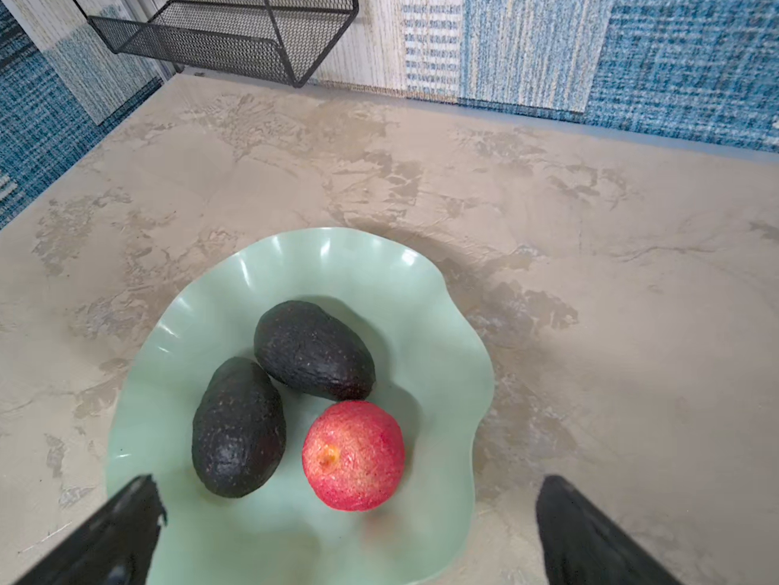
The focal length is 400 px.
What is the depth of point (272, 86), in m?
0.560
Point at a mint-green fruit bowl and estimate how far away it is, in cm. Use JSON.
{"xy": [265, 563], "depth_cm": 21.9}
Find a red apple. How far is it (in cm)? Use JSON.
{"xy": [352, 447], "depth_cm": 21.7}
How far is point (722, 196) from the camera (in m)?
0.311
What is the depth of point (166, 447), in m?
0.259
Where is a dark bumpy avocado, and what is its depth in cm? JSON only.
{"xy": [313, 353], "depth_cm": 25.8}
